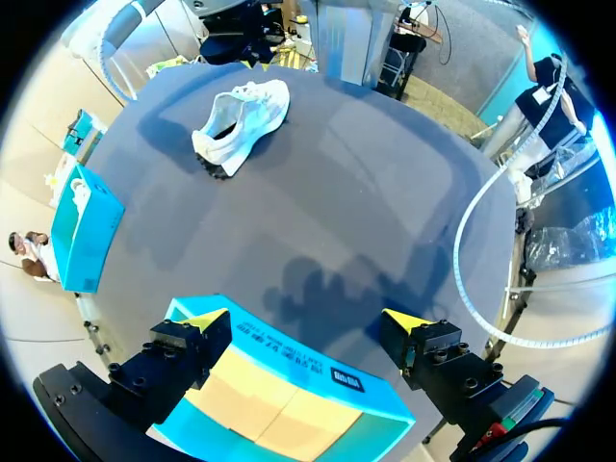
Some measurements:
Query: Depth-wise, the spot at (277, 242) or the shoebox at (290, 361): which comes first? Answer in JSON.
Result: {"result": "shoebox at (290, 361)"}
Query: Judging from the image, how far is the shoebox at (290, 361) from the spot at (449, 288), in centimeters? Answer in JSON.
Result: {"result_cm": 33.2}
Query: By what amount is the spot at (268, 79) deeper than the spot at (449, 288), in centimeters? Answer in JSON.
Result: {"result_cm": 15.2}
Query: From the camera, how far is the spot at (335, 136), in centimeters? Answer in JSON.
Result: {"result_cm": 41.6}
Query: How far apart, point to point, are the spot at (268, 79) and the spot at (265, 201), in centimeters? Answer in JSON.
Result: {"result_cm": 42.7}
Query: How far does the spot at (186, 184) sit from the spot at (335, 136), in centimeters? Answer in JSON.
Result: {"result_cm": 36.2}
